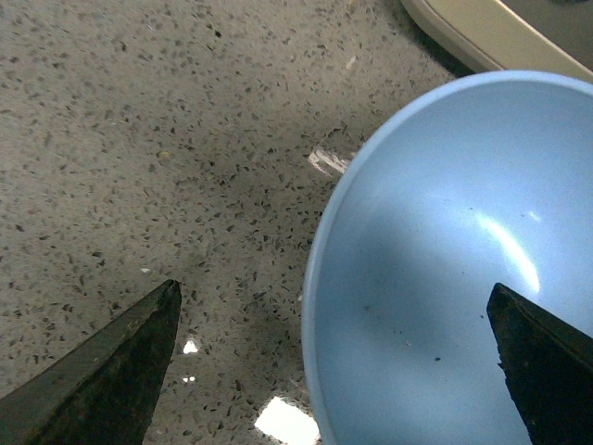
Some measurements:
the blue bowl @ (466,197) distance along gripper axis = 4.7 centimeters
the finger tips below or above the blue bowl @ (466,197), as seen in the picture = below
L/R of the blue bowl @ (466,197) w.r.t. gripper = right
